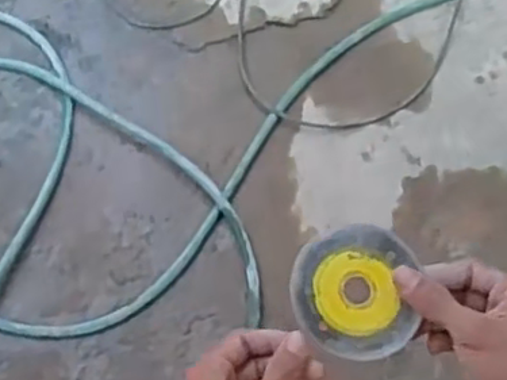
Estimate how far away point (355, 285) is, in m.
0.549
